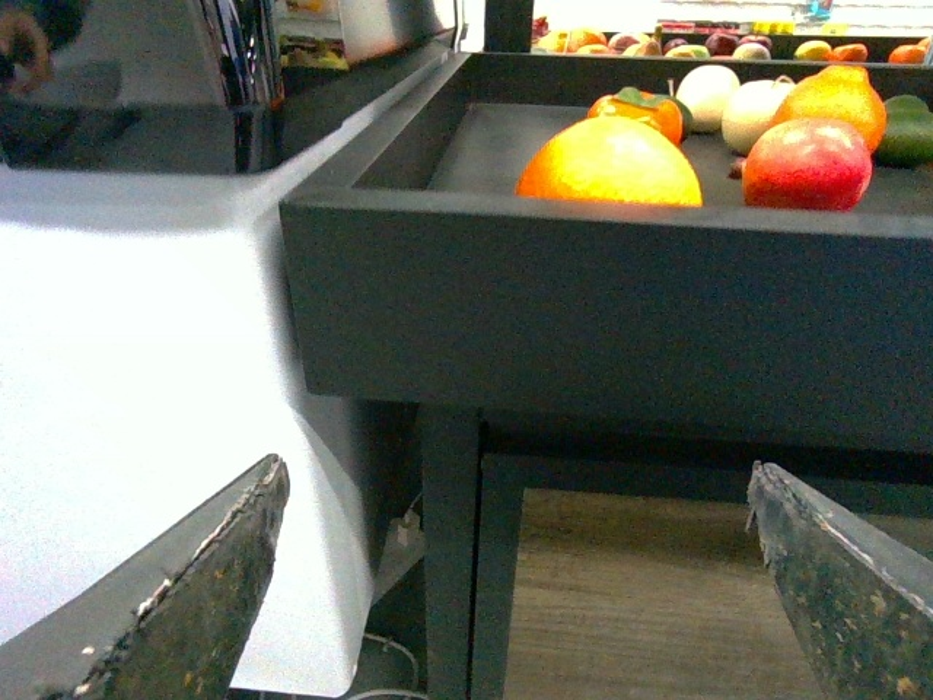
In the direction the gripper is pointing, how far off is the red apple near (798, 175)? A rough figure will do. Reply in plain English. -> The along-axis distance from the fingertips to the red apple near (798, 175) works out to 0.27 metres.
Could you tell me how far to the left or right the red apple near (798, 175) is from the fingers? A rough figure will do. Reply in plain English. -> The lateral move that lines the hand up with the red apple near (798, 175) is 0.19 metres right.
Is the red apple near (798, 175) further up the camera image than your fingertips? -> Yes.
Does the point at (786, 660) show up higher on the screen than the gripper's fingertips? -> No.
